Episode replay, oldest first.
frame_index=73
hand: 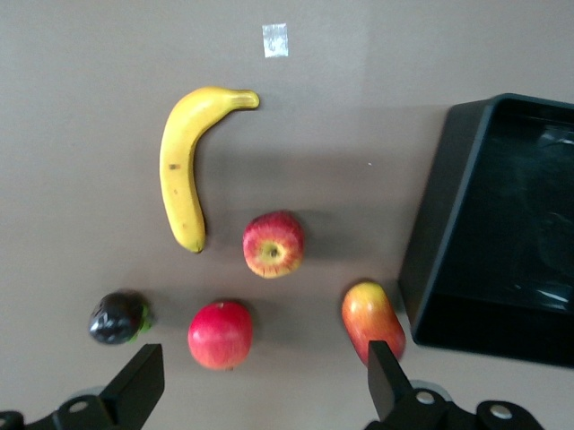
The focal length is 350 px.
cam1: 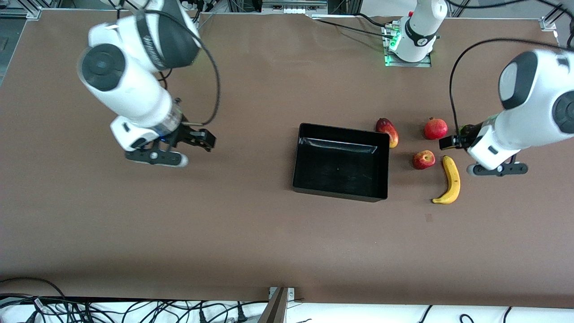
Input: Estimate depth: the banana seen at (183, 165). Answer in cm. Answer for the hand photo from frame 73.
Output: 36.0 cm or so.
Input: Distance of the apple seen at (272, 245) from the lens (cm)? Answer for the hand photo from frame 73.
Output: It's roughly 36.1 cm from the lens.
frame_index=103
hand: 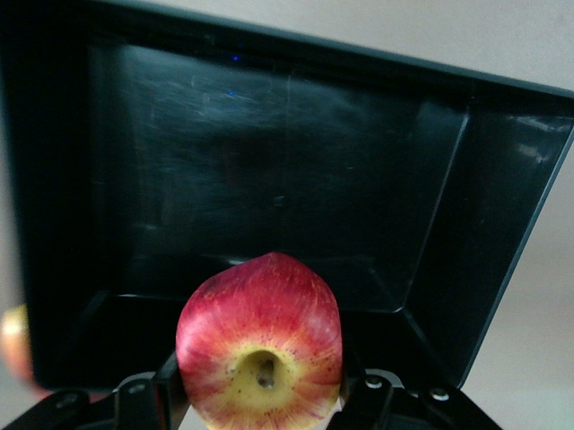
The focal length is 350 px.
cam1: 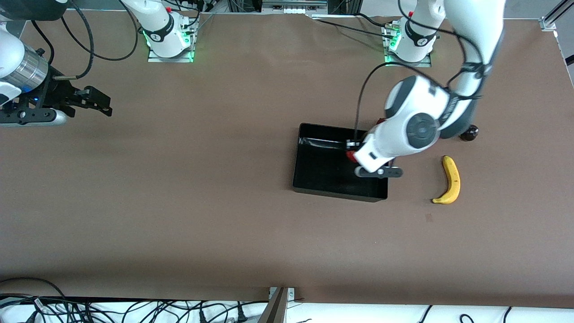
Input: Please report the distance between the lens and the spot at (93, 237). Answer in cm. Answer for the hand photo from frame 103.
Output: Its depth is about 29.0 cm.
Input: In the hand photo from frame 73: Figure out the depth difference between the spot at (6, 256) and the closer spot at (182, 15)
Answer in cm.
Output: by 9.5 cm
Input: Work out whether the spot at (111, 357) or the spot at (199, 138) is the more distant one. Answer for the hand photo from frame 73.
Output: My answer is the spot at (111, 357).
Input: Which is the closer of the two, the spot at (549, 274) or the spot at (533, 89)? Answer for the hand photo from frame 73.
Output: Should be the spot at (533, 89).
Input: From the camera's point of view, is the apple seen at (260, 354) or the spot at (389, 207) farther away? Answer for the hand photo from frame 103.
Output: Farther: the spot at (389, 207)
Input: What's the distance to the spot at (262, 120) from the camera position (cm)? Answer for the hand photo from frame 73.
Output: About 37.2 cm from the camera.
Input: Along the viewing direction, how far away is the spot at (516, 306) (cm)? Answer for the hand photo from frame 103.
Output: 39.7 cm, roughly.
